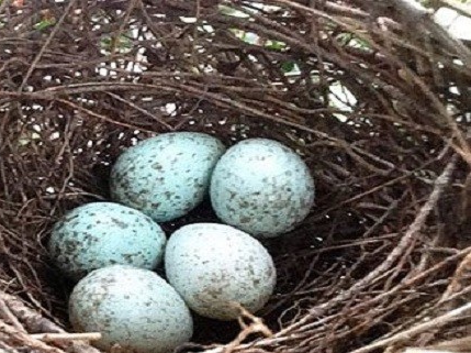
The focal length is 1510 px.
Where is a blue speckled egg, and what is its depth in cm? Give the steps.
Pixel: (130, 311)
Edges: (71, 293), (192, 331)
Apparent size = sqrt((192 - 71)**2 + (331 - 293)**2) = 127 px
Actual size ~ 2.6 cm
Depth = focal length * actual size / apparent size = 1510 * 2.6 / 127 = 30.9 cm
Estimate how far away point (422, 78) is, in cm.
31.5
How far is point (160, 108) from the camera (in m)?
0.373
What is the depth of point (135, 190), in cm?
35.2
